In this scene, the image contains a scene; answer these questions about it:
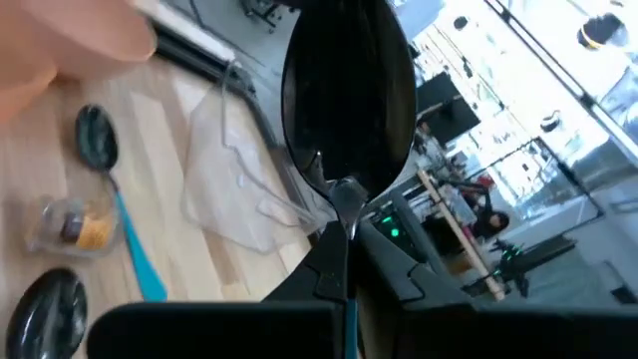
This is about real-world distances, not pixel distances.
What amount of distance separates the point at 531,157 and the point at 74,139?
3.987 m

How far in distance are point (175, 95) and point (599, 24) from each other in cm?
428.8

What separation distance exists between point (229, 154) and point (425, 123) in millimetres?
3142

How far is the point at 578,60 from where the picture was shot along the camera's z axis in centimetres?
331.7

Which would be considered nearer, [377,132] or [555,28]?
[377,132]

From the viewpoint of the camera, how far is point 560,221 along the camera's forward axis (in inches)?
127.60

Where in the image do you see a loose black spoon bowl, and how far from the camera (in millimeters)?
(50, 300), 205 millimeters

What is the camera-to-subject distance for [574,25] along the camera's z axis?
332.0 centimetres

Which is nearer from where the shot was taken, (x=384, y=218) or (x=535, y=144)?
(x=384, y=218)

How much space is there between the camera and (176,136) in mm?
439

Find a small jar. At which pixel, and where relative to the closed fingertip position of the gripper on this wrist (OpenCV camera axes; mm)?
(65,224), offset (-191, 12, 120)

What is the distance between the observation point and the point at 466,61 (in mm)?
3910

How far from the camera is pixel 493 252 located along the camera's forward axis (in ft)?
10.592

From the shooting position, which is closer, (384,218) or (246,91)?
(246,91)

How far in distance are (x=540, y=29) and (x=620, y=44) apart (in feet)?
2.327

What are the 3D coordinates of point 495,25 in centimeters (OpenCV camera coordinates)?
(208.4, -184.5, 379.6)

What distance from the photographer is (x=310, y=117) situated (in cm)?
10.4

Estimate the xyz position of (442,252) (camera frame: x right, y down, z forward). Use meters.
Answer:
(1.184, 0.683, 3.121)

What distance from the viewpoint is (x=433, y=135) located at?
331.2 centimetres
